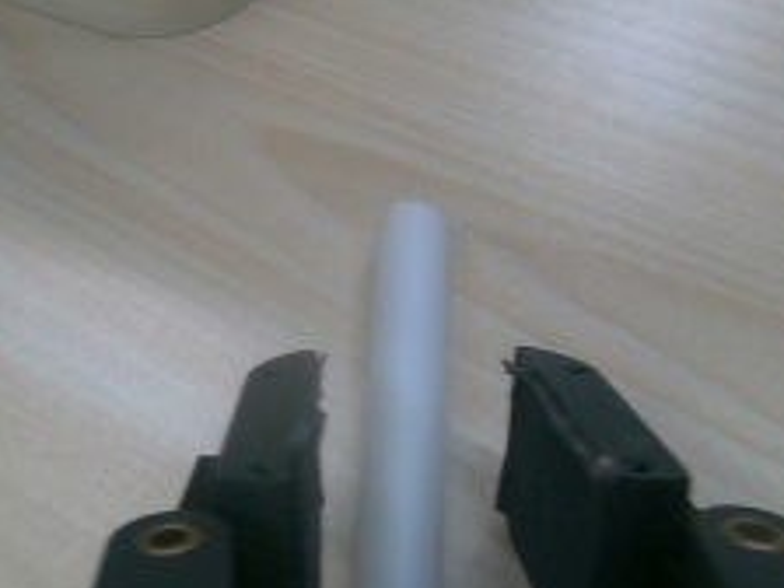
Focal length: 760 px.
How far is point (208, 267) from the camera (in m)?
0.141
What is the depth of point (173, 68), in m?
0.165
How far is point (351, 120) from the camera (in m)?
0.157
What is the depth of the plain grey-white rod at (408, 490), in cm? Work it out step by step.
Real size ≈ 1.2 cm
Edge pixels: (363, 489), (443, 491)
Size in the image = √((443 - 363)² + (491 - 489)²) = 80 px
Depth = focal length · real size / size in the image = 760 · 1.2 / 80 = 11.4 cm
